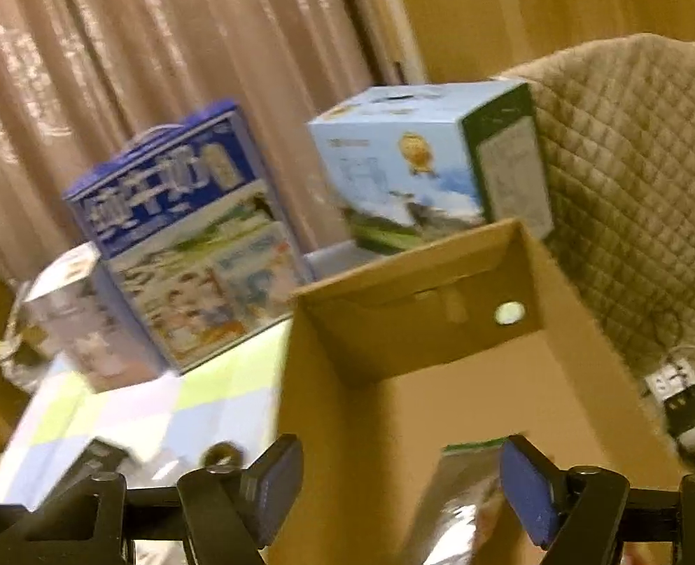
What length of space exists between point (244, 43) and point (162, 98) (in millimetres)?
312

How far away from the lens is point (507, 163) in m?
0.524

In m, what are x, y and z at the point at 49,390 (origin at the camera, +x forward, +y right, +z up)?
(0.783, -0.515, -0.172)

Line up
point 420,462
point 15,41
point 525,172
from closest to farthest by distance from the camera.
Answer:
point 420,462, point 525,172, point 15,41

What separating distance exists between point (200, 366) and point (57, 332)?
218 mm

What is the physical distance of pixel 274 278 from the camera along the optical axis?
0.657 meters

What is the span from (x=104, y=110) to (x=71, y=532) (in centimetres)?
165.4

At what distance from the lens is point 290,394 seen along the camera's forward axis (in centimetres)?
37.5

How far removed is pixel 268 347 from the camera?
65.0cm

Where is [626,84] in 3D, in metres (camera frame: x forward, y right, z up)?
(0.609, 0.372, 0.279)

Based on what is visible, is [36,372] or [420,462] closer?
[420,462]

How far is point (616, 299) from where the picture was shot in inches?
29.17

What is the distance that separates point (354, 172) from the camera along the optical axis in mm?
663

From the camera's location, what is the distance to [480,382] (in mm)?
470

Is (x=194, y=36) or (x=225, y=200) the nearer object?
(x=225, y=200)

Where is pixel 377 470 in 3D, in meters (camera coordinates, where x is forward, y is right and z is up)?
(0.429, 0.024, -0.160)

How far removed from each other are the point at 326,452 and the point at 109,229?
0.366 metres

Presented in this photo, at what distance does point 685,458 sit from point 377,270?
53.4 centimetres

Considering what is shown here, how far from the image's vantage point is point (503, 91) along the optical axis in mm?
503

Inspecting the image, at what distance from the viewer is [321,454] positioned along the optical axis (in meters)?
0.388

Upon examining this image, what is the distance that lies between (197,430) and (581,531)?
1.827 ft

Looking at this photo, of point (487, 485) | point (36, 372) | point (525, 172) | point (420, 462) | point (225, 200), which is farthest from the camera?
point (36, 372)

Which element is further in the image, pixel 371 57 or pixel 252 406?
pixel 371 57
